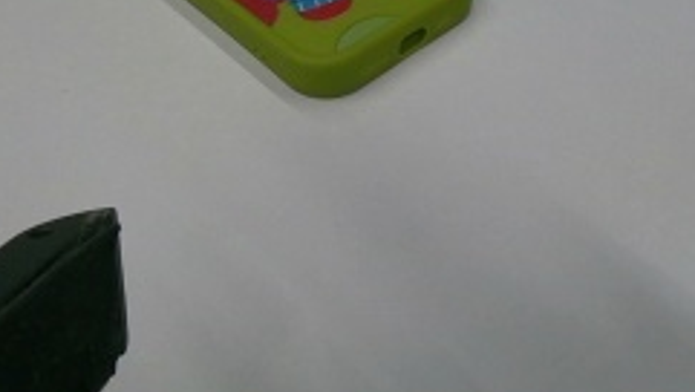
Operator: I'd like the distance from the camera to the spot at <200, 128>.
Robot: ~7.3 in.
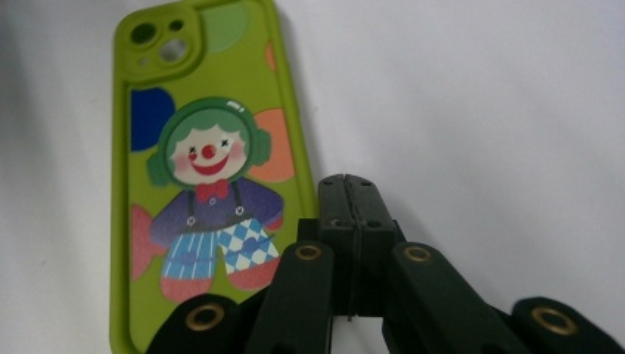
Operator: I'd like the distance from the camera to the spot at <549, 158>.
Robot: ~4.8 in.
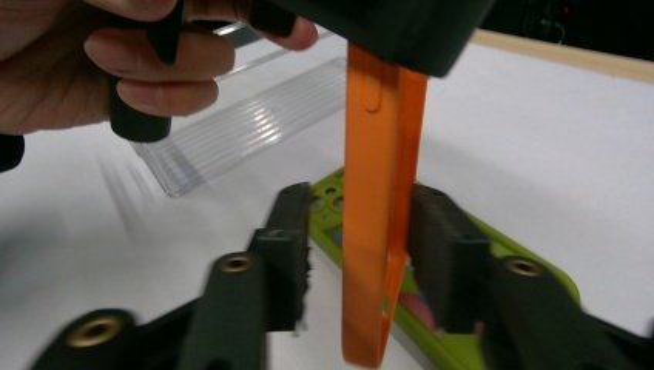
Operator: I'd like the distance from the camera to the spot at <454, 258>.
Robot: ~2.8 in.
